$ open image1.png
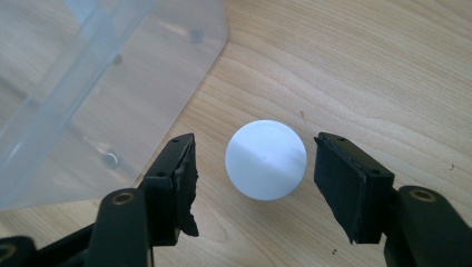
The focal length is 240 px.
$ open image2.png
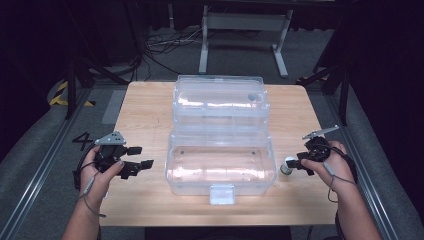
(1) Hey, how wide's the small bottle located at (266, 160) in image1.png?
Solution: Maybe 0.040 m.
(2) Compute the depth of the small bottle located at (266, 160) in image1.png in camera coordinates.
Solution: Roughly 0.119 m from the viewpoint.
